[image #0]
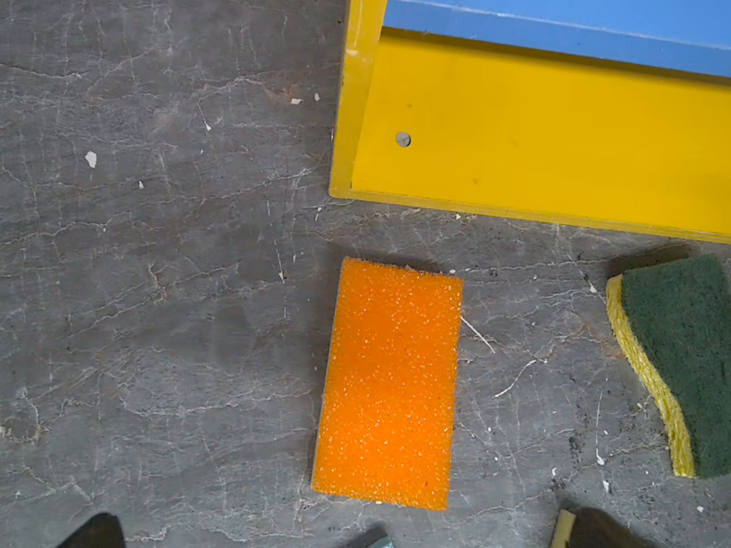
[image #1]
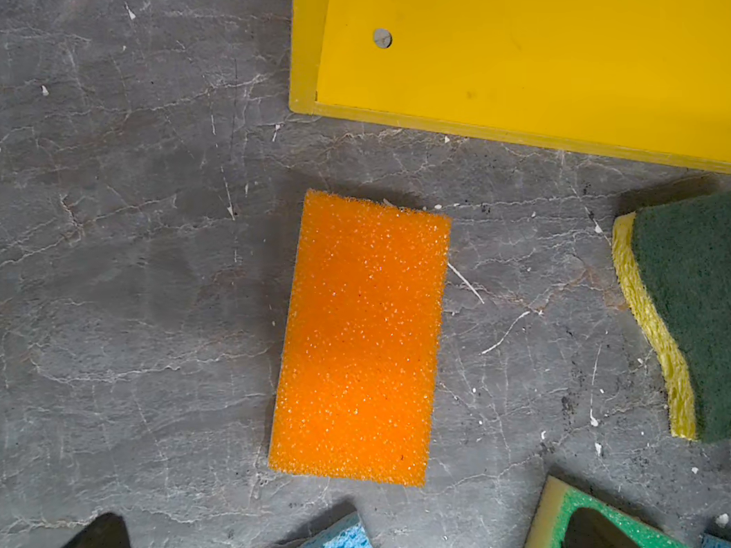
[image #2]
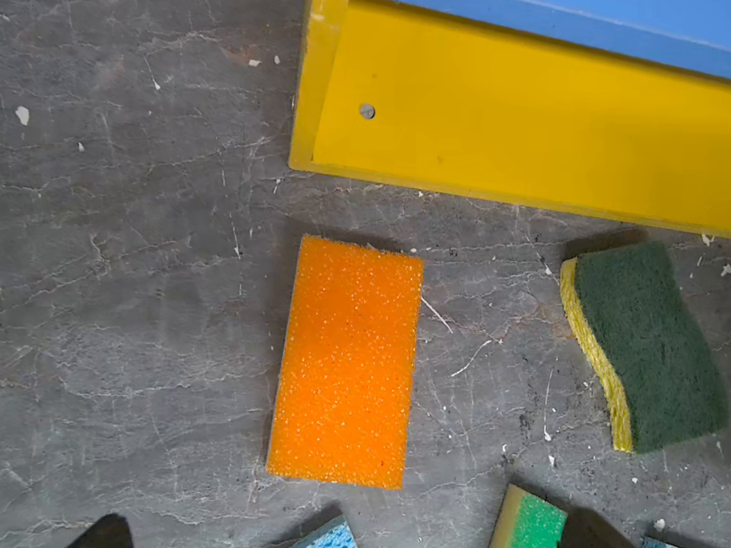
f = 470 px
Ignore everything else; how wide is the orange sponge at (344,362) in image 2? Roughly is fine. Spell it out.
seven centimetres
